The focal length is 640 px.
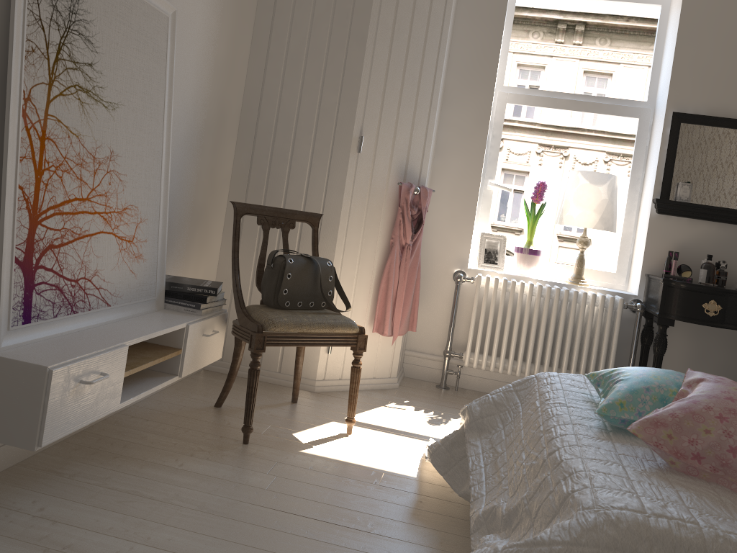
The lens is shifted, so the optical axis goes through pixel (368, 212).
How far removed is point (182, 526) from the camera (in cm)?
175

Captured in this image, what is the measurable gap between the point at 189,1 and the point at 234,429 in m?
1.74

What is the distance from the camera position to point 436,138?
3.73 m

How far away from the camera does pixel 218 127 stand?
3.07m

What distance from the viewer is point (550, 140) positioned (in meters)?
3.90

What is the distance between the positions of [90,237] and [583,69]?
307cm

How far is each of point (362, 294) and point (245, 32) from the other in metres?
1.46

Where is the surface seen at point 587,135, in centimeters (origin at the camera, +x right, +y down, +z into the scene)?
(133, -47, 386)

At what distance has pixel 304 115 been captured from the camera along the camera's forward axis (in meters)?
3.24

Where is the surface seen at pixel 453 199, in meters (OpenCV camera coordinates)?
(0.50, -0.08, 3.74)

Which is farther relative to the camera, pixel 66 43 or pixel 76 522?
pixel 66 43

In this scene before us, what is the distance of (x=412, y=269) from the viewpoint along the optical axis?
346 cm

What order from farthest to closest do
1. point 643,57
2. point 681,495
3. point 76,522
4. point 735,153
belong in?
point 643,57 → point 735,153 → point 76,522 → point 681,495

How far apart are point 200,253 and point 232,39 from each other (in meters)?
1.05

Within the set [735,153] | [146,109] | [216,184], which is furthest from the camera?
[735,153]

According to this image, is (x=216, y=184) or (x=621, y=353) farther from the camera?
(x=621, y=353)

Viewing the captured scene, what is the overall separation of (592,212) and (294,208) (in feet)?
5.42

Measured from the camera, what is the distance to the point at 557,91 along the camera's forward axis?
12.8 feet

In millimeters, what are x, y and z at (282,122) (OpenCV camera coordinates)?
(-442, -464, 3262)

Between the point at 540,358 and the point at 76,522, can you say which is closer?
the point at 76,522

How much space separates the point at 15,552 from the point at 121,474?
1.58 feet

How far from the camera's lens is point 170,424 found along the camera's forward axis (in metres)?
2.47

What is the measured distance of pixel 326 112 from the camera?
3.22m
